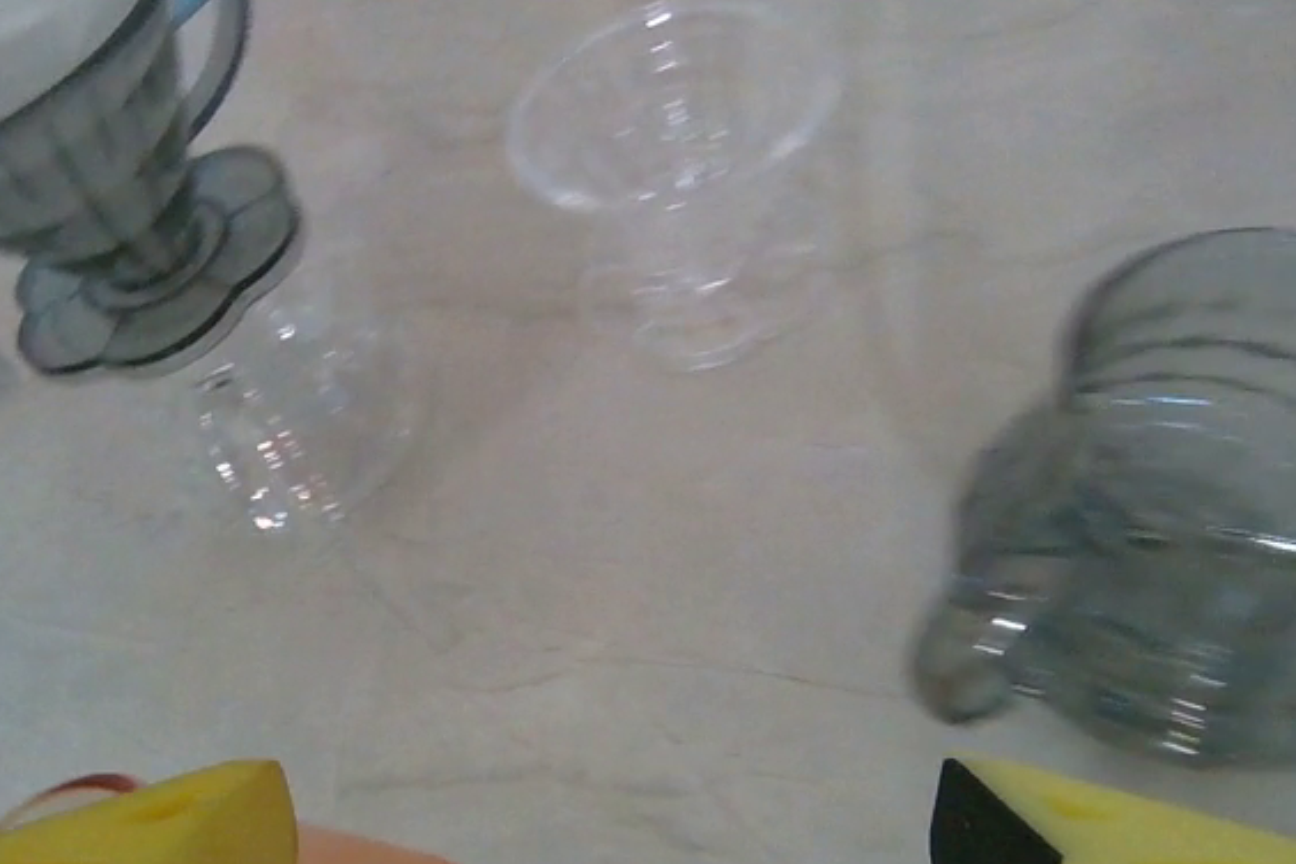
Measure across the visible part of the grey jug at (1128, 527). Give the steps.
True size ≈ 11.2 cm
Opposite edges: (1128, 260), (1128, 747)
Size in pixels = 747 − 260 = 487 px
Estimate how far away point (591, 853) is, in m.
0.247
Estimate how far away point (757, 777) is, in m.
0.247
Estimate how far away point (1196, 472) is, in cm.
25.4
